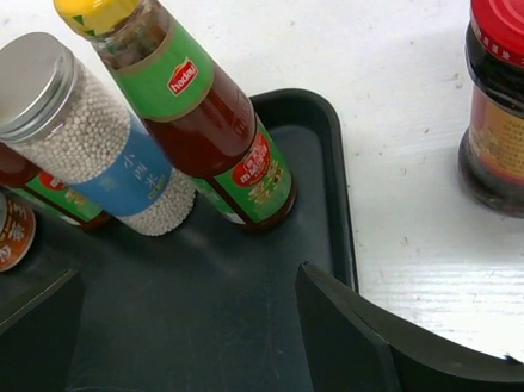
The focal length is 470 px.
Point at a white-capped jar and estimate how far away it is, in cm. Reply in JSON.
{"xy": [38, 100], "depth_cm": 21.6}
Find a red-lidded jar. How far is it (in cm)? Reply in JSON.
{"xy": [521, 150], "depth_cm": 19.3}
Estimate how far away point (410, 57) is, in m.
0.313
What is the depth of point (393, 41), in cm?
32.3
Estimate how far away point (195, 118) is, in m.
0.207
